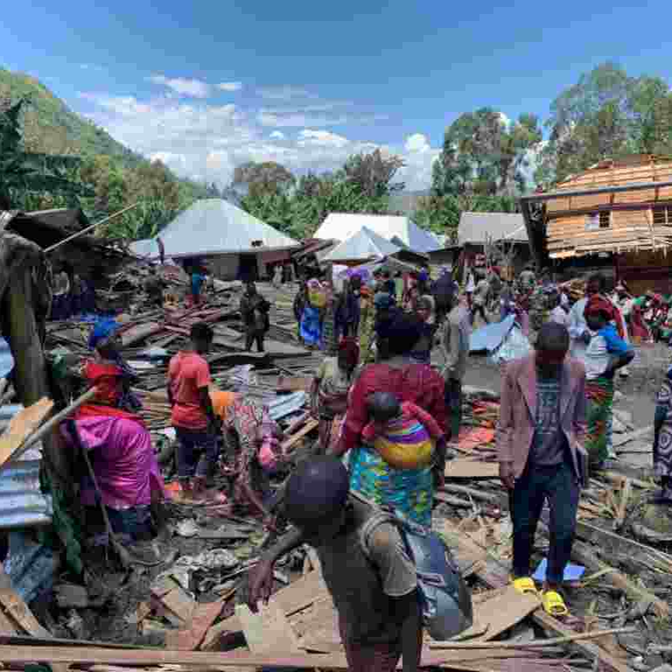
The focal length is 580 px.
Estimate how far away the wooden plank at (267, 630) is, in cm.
323.2
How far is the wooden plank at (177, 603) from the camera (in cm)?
381.4
